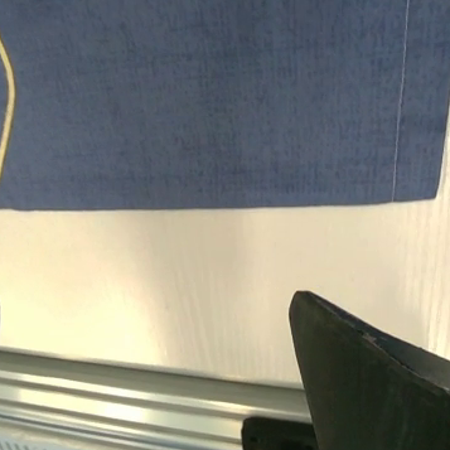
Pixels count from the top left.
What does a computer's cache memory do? It keeps frequently used data close at hand so the processor can get it faster.
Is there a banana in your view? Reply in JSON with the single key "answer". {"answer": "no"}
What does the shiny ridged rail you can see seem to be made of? metal, perhaps aluminium
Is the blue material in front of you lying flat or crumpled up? lying flat
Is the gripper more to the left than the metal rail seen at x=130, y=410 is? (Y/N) N
